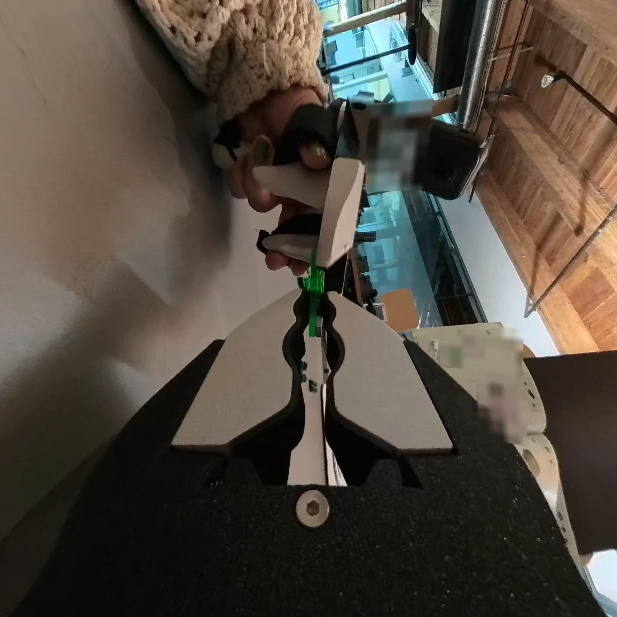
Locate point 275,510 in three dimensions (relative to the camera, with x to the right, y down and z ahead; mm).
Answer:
(-6, 35, 48)

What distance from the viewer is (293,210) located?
19.3cm

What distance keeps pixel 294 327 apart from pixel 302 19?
184mm

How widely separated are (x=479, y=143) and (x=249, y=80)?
0.507 ft

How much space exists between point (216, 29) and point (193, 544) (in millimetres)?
208

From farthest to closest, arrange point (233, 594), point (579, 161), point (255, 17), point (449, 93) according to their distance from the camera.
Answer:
point (449, 93), point (579, 161), point (255, 17), point (233, 594)

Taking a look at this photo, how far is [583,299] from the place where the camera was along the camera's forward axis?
346.5 cm

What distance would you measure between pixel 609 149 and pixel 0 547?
4596 mm

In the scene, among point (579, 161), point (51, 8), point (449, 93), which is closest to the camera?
point (51, 8)

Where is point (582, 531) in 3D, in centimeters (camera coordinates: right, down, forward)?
(41.0, 33.4, 40.0)

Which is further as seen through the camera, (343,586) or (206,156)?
(206,156)

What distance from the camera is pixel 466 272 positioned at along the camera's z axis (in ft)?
14.437

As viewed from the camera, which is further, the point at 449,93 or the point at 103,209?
the point at 449,93

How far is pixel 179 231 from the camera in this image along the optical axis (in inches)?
5.83

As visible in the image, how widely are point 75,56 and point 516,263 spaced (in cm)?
519.7

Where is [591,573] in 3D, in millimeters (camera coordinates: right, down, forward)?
(2671, 2499, 2510)

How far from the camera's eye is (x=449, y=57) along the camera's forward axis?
422.9cm

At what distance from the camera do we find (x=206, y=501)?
0.050m

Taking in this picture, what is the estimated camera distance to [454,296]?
4390 mm

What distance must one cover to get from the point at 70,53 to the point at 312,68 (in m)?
0.131

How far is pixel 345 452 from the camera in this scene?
0.071 meters

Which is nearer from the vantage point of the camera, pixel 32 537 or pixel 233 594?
pixel 233 594

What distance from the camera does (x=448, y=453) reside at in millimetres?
61
